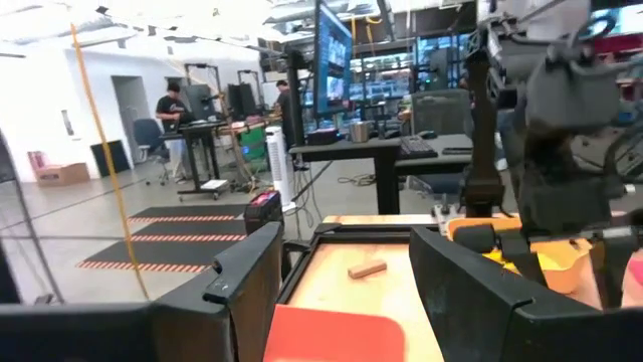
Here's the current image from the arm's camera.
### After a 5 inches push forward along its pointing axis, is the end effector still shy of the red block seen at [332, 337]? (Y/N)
Y

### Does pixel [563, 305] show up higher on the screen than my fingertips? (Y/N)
N.

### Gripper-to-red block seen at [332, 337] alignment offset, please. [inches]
Move 0.0 inches to the left and 10.7 inches down to align with the red block seen at [332, 337].

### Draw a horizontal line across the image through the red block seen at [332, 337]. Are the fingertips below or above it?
In the image, the fingertips are above the red block seen at [332, 337].

